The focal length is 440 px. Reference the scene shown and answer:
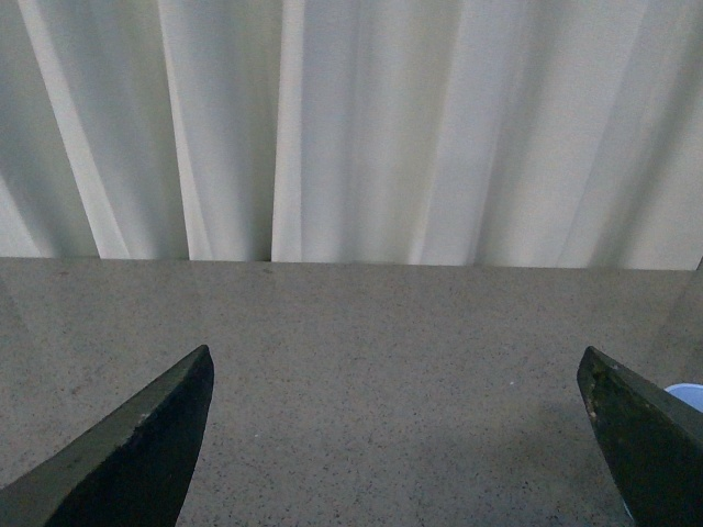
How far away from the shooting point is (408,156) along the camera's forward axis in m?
0.59

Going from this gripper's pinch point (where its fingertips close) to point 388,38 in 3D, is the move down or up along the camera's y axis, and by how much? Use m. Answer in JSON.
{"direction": "up", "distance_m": 0.292}

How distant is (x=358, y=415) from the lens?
1.358 feet

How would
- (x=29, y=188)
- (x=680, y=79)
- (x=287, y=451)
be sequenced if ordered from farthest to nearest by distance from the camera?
(x=29, y=188)
(x=680, y=79)
(x=287, y=451)

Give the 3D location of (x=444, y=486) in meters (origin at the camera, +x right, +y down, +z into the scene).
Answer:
(0.076, 0.176, 0.353)

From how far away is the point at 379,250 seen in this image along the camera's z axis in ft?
2.22

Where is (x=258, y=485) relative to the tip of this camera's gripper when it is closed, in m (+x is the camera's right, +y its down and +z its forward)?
(-0.083, 0.152, 0.249)

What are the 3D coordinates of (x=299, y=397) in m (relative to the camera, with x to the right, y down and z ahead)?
(-0.051, 0.126, 0.431)

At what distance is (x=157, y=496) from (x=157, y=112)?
0.58m

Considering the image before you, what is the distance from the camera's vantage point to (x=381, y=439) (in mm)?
392

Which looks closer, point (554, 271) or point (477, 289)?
point (477, 289)

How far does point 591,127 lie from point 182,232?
575 mm

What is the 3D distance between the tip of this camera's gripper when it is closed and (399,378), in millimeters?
370

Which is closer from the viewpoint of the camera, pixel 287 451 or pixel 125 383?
pixel 287 451

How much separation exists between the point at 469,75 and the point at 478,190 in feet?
0.51

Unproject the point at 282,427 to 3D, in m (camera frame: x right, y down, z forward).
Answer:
(-0.062, 0.145, 0.401)

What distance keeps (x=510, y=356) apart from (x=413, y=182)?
0.26m

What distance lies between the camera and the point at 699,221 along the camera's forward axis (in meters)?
0.62

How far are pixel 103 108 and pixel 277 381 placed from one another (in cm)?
39.1

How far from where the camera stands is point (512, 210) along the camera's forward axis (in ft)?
2.05

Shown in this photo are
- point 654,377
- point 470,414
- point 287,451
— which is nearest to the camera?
point 287,451

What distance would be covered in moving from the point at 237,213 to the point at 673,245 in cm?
64.5

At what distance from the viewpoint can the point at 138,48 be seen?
0.52m

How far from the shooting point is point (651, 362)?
48.9 cm

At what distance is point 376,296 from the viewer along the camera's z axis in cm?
58.5

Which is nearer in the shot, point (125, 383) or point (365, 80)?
point (125, 383)

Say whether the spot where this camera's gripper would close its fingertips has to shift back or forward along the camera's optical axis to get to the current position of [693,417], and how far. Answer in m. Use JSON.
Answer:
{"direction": "back", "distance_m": 0.027}
